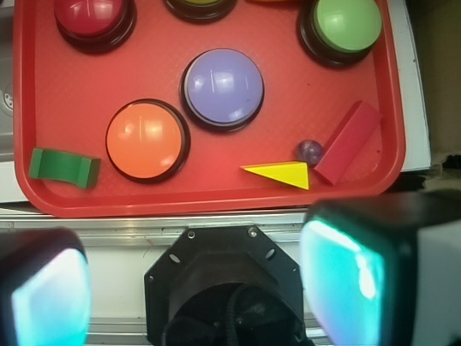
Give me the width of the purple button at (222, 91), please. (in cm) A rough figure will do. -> About 8 centimetres.
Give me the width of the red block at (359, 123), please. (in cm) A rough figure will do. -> About 3 centimetres.
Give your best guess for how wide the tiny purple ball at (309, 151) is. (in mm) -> I'd say 26 millimetres.
